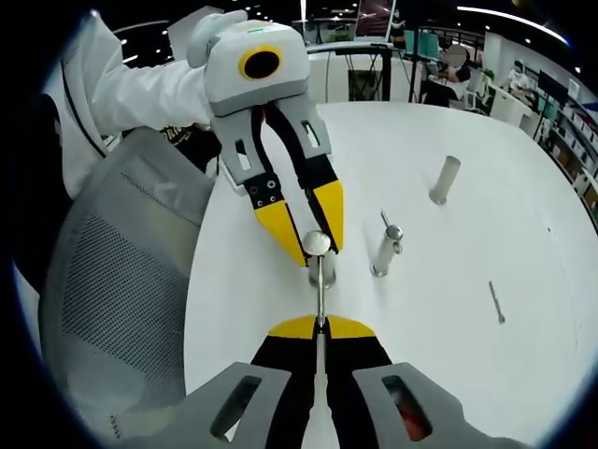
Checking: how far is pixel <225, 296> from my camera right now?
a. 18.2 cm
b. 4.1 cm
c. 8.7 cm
a
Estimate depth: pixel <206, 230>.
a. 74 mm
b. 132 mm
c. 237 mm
c
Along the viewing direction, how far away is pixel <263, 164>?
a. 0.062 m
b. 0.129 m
b
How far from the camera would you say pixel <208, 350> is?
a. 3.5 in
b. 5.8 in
b
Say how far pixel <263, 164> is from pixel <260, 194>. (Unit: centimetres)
2.3 cm
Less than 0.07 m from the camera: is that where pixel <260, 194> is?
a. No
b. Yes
a
